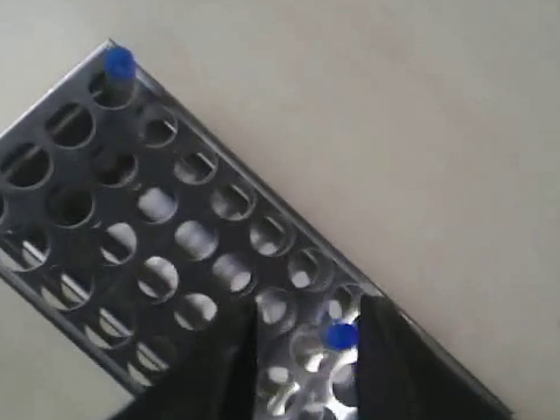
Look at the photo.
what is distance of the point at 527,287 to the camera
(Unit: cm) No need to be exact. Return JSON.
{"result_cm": 38}

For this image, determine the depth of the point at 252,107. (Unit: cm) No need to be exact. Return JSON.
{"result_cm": 37}

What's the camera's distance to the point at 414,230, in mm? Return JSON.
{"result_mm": 371}

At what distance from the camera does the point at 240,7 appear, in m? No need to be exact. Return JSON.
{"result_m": 0.37}

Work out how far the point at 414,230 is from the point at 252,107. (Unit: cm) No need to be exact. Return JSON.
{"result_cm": 13}

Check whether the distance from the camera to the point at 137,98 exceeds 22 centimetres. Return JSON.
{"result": true}

